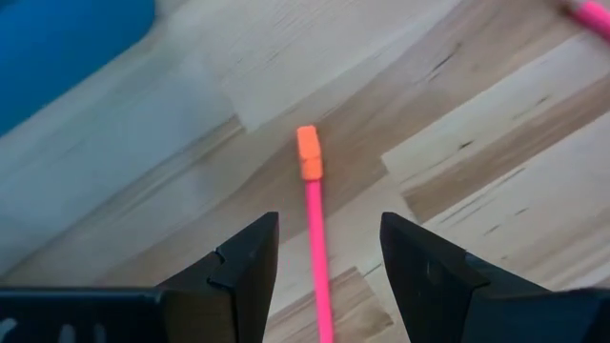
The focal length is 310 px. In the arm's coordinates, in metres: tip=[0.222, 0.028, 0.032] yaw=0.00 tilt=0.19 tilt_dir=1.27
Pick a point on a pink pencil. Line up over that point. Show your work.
Pink pencil: at (315, 238)
Spot straight below the gripper: (323, 199)
Offset right in the picture ≈ -0.004 m
Offset up in the picture ≈ -0.020 m
Picture right, in the arm's axes = (cos(yaw), sin(yaw)) = (cos(0.00), sin(0.00)) = (1.000, 0.000)
Picture up, in the arm's axes = (-sin(yaw), cos(yaw)) = (0.000, 1.000)
Move = offset right × picture right + offset up × picture up = -0.004 × (1.000, 0.000) + (-0.020) × (0.000, 1.000) = (-0.004, -0.020) m
Goal = tip + move = (0.222, 0.028) + (-0.004, -0.020) = (0.218, 0.008) m
Distance to move = √((-0.004)² + (-0.020)²) = 0.02040 m
Lined up to begin with (within 0.02 m)? 0.02040 ≥ 0.02, so no
